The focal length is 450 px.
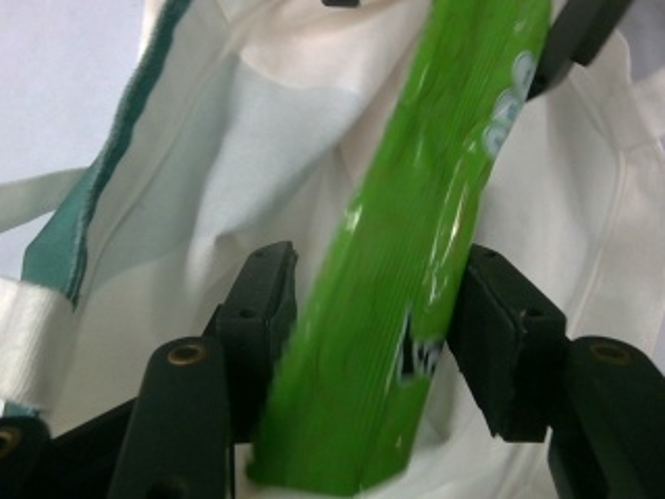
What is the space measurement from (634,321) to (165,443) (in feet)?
0.684

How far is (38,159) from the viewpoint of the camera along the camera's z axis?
0.276 meters

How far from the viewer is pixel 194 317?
6.51 inches

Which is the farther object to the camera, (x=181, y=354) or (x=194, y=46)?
(x=194, y=46)

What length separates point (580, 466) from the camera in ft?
0.211

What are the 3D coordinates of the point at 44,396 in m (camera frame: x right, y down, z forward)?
(-0.062, 0.031, 0.095)

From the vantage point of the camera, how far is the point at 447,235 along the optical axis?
86 millimetres

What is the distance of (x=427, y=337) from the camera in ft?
0.280

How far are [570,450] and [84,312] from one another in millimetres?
142

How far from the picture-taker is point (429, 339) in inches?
3.37

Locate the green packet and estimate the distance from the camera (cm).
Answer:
(397, 281), 8.2 cm

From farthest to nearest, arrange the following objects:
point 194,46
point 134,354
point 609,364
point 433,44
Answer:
point 194,46 > point 134,354 > point 433,44 > point 609,364

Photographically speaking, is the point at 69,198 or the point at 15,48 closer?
the point at 69,198

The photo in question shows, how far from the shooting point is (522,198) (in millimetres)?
214

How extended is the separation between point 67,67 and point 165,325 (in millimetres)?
224

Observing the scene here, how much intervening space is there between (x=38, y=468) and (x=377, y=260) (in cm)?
5.7

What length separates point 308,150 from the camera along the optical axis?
0.618 ft

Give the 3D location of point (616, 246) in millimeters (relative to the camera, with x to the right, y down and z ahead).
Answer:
(130, -1, 206)
